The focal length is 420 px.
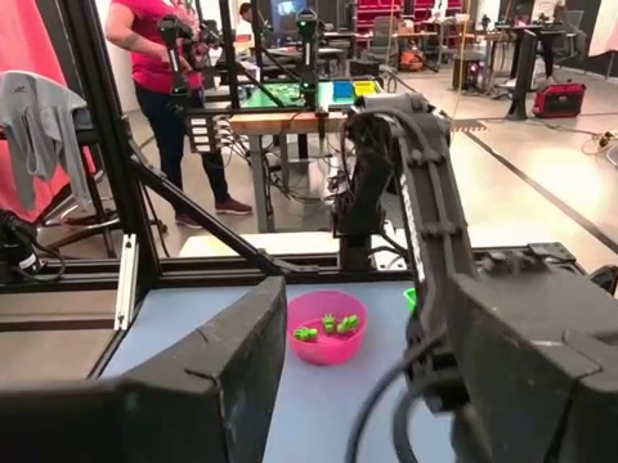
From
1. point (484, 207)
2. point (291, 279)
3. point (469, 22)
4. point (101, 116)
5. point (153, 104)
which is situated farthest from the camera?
point (469, 22)

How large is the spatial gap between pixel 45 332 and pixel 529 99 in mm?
5188

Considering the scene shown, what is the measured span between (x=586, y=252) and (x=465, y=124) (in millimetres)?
2664

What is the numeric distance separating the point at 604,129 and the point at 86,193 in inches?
183.65

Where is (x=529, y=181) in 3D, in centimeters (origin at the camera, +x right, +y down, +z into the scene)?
(166.6, -37.3, 308.0)

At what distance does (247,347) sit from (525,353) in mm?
47

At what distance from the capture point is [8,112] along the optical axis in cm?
208.2

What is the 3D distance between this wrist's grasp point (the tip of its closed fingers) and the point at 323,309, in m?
0.525

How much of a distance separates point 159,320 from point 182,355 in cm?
64.4

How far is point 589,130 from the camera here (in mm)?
4129

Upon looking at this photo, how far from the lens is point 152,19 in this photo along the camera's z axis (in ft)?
6.519

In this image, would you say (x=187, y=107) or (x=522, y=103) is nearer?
(x=187, y=107)

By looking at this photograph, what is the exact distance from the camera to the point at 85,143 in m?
2.344

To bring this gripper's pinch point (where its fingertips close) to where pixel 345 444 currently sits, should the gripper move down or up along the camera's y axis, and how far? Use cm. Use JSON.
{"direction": "down", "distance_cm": 21.1}

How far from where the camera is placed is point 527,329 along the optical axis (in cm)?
7.3

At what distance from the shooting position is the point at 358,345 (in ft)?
1.833

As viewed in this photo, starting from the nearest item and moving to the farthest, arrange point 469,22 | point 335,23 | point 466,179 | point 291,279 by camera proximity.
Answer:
point 291,279 → point 466,179 → point 335,23 → point 469,22

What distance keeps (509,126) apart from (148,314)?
15.253 ft

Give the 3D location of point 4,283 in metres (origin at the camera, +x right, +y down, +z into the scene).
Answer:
(-0.528, 0.091, 0.741)

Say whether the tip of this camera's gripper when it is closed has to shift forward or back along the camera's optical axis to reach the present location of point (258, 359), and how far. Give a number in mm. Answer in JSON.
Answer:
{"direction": "back", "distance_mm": 31}

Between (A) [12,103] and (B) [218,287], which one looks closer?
(B) [218,287]

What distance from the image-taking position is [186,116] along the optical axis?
202.8cm

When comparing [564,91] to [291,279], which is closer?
[291,279]

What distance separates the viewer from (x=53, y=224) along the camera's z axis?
292.7cm

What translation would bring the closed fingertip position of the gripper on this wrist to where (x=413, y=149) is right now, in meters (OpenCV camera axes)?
(0.070, -0.083, 0.223)

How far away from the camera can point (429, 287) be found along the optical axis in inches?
11.48

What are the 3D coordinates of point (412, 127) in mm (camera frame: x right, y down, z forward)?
(85, -85, 339)
